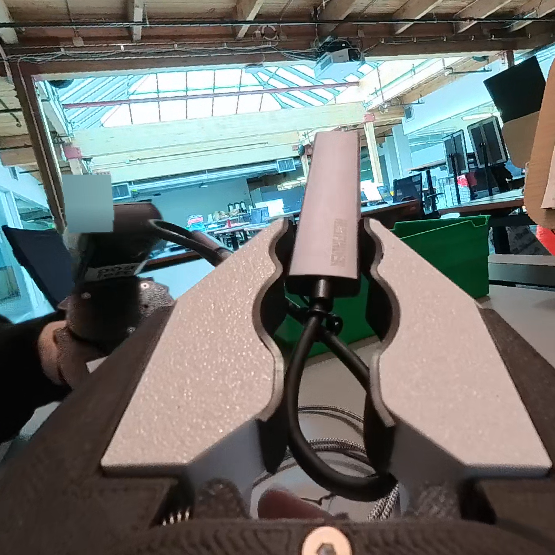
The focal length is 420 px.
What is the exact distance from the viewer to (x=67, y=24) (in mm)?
4149

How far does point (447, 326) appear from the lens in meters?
0.09

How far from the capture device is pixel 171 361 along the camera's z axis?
3.28 inches

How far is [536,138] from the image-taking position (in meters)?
0.44

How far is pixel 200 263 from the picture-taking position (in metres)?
1.90

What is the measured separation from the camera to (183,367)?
0.08 meters

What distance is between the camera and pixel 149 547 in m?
0.05

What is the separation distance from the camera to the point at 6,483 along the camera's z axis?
67mm
